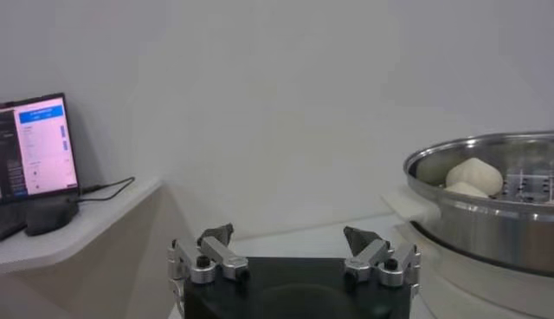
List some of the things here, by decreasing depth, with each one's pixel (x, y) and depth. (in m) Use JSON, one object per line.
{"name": "black laptop", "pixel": [38, 170], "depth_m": 0.656}
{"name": "white steamed bun", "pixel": [474, 172], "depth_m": 0.444}
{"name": "white steamed bun", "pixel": [464, 188], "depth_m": 0.426}
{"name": "white round appliance", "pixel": [454, 284], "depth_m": 0.350}
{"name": "silver metal steamer pot", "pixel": [514, 229], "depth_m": 0.274}

